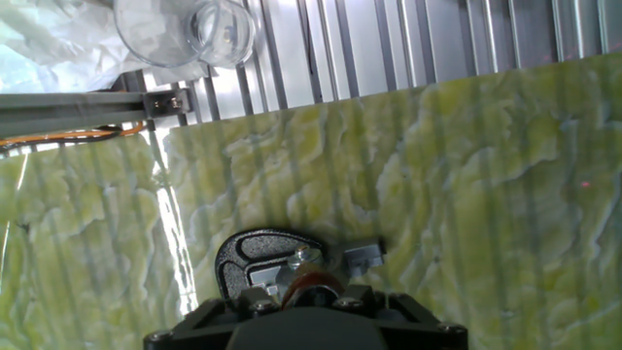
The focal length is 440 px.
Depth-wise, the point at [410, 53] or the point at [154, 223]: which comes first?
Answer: The point at [410, 53]
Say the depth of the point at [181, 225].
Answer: Approximately 529 millimeters
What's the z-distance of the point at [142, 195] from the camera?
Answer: Approximately 531 millimeters
